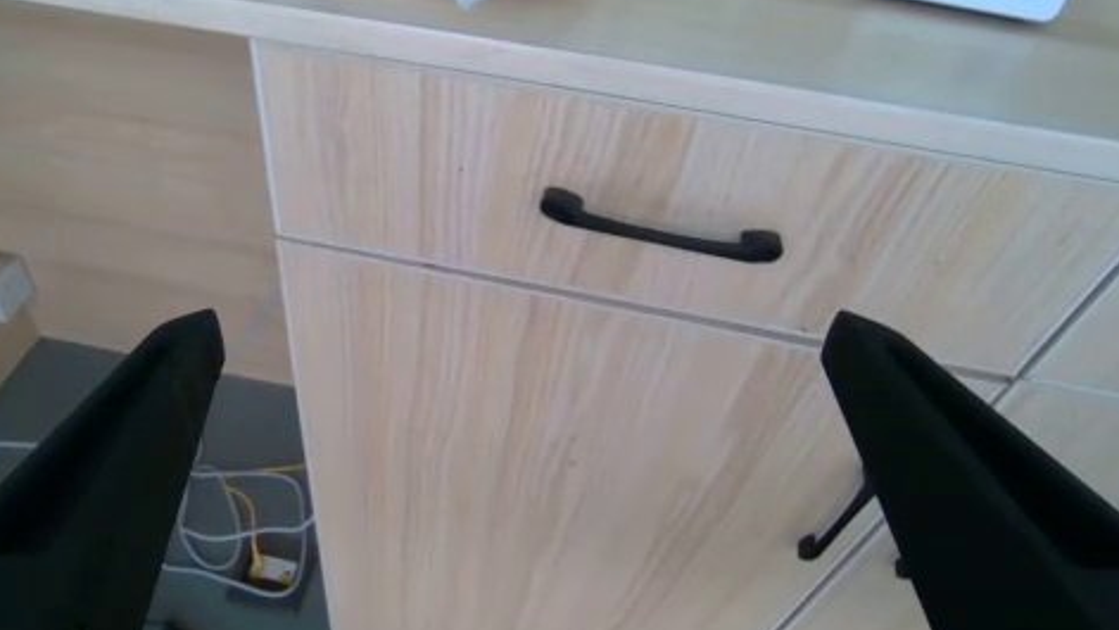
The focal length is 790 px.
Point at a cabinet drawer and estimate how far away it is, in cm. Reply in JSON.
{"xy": [956, 246], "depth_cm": 37.7}
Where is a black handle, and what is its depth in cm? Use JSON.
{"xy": [761, 246], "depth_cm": 38.5}
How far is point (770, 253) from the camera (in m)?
0.386
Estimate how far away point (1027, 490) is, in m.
0.091
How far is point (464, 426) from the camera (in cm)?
56.2
